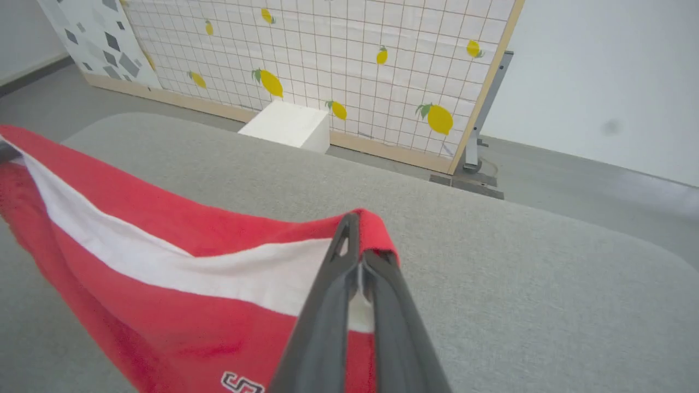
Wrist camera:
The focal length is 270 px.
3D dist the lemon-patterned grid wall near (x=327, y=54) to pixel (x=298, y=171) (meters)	0.549
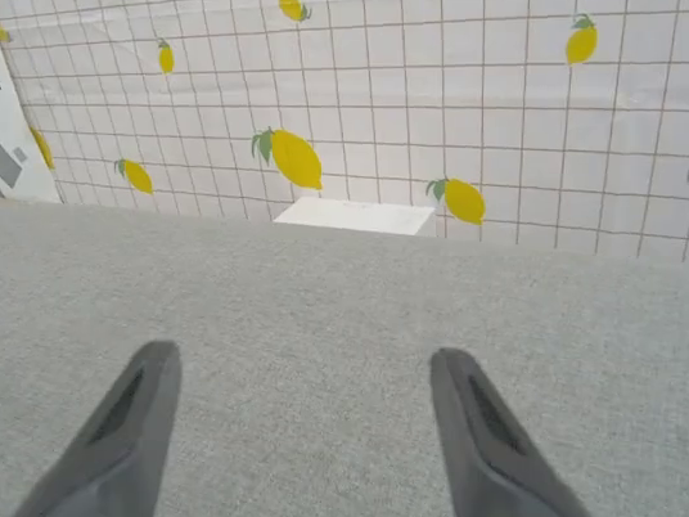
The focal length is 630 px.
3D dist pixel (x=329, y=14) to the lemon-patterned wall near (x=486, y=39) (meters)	0.202
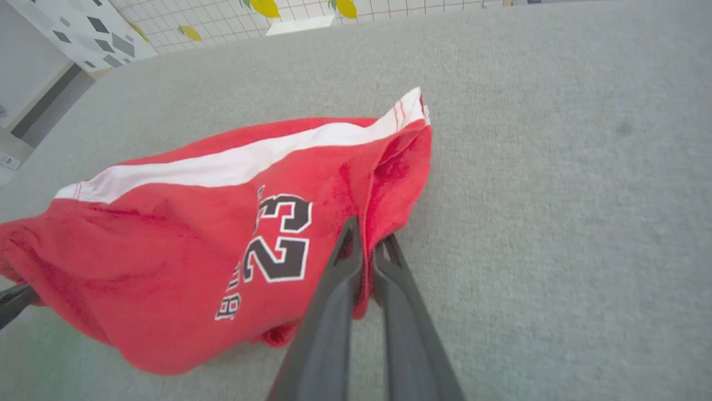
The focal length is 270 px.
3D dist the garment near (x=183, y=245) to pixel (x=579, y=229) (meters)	0.246
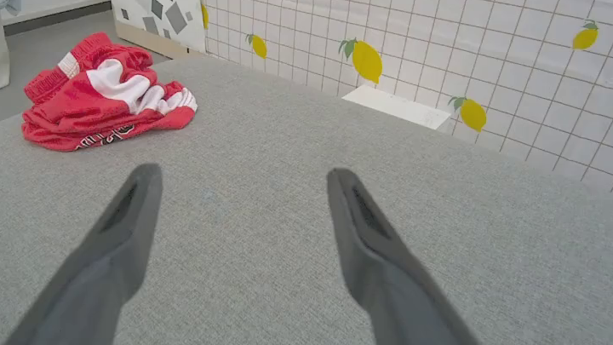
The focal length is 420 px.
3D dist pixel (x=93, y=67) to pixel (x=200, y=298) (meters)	0.269
